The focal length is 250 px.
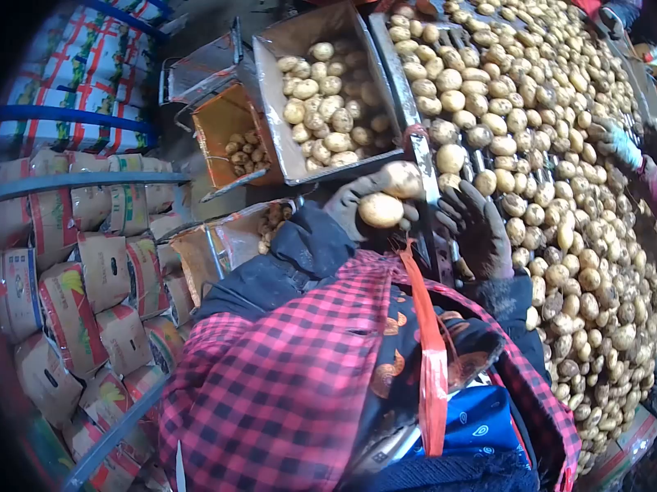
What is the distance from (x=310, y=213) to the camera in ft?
1.116

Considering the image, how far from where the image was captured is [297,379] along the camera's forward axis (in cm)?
13.2

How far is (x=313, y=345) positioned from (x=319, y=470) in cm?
8.6

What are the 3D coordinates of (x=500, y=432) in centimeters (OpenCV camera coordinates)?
(8.4, 9.5, 7.8)

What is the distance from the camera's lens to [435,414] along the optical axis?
0.097m

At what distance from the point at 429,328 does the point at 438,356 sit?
0.018m

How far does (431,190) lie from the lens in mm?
406

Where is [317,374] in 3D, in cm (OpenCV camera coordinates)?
(-0.8, 7.6, 13.6)

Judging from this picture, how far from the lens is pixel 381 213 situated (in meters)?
0.321

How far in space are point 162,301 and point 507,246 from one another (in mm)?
1462

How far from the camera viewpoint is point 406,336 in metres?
0.195

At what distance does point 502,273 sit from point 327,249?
25.3 cm

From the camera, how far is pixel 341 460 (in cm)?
8.6

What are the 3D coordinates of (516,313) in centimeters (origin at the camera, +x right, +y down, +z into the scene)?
(27.5, 10.0, 28.7)

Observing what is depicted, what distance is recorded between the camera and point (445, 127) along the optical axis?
15.54 inches

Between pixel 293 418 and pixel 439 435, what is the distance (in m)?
0.076

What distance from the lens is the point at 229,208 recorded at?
1.437 meters
